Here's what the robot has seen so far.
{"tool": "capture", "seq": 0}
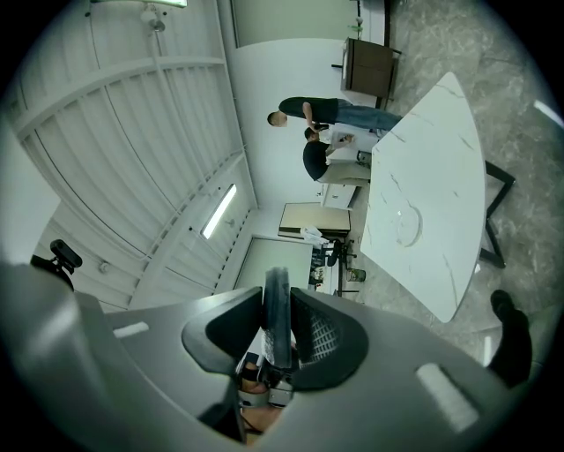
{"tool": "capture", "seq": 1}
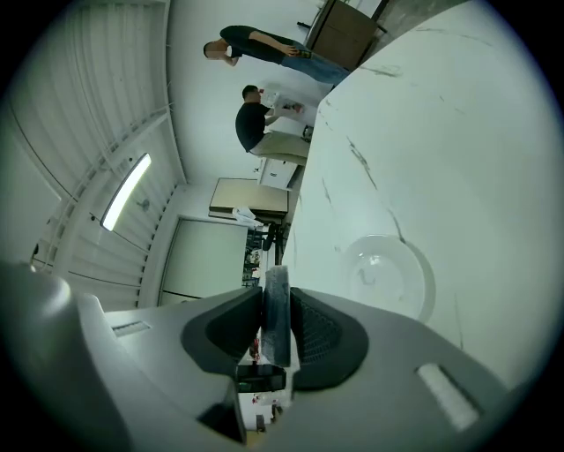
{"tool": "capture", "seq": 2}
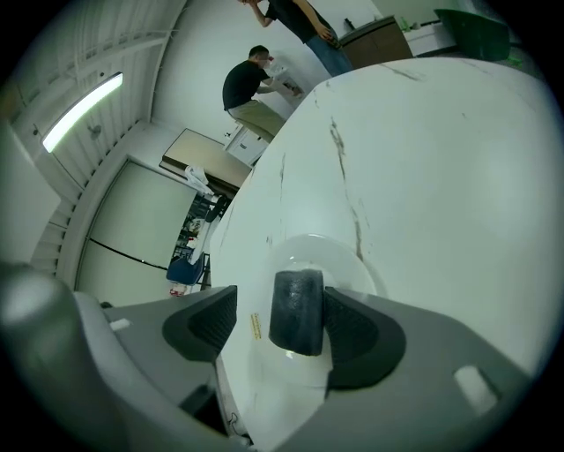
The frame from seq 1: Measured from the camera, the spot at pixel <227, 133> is 2.39 m away.
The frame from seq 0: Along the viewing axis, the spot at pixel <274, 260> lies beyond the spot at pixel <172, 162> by 2.34 m.
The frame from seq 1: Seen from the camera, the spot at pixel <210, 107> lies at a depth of 1.86 m.
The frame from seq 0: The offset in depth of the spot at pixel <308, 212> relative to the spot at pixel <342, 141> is 1.87 m.
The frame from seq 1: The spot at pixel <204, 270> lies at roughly 2.92 m from the camera.
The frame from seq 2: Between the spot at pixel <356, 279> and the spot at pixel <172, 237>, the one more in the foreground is the spot at pixel <356, 279>.
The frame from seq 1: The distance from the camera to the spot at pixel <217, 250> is 3.21 m.
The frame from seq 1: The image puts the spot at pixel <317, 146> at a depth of 0.44 m.
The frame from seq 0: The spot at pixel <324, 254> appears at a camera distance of 3.62 m.
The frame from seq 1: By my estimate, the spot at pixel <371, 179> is 0.21 m from the camera.
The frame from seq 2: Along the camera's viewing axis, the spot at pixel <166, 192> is 2.51 m out.
